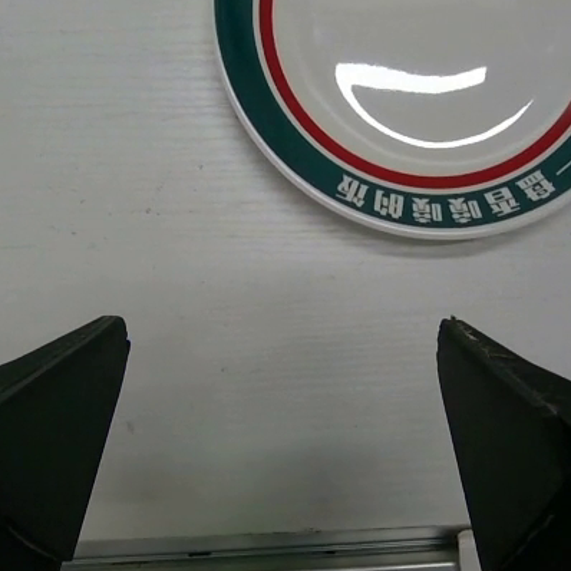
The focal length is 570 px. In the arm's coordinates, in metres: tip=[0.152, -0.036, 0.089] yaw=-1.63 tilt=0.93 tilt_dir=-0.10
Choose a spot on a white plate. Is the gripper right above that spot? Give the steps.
White plate: at (442, 75)
Going straight down, the gripper lands at: (276, 316)
Offset right in the image ≈ 0.068 m
Offset up in the image ≈ 0.100 m
Image right, in the arm's axes = (cos(yaw), sin(yaw)) = (cos(-1.63), sin(-1.63)) = (-0.059, -0.998)
Image up, in the arm's axes = (-sin(yaw), cos(yaw)) = (0.998, -0.059)
Move = offset right × image right + offset up × image up = 0.068 × (-0.059, -0.998) + 0.100 × (0.998, -0.059) = (0.096, -0.074) m
Target = tip + move = (0.152, -0.036) + (0.096, -0.074) = (0.248, -0.110) m
Distance to move = √(0.096² + (-0.074)²) = 0.121 m
Lined up (within 0.02 m)? 0.121 ≥ 0.02, so no
